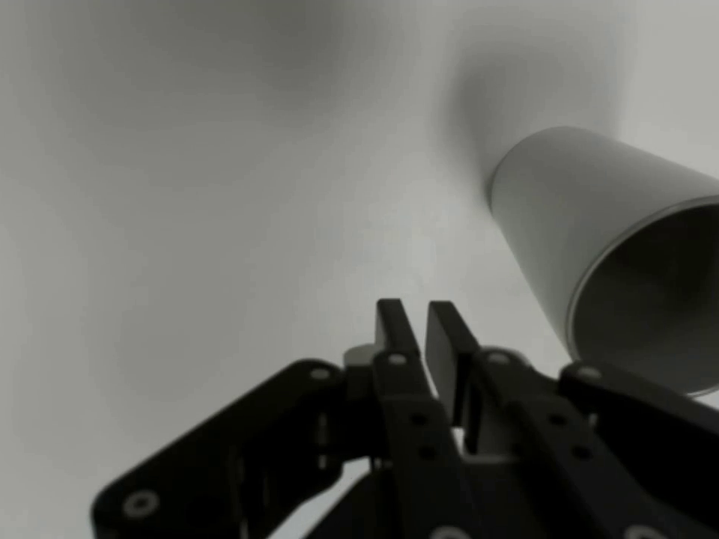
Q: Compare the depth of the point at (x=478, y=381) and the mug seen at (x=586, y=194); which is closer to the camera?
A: point at (x=478, y=381)
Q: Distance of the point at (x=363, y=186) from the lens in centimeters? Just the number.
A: 31.4
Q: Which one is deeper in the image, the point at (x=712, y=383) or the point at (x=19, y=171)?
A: point at (x=19, y=171)
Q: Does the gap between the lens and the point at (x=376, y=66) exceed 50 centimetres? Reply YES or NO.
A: NO
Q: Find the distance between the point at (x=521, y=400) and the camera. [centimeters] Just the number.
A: 10.6
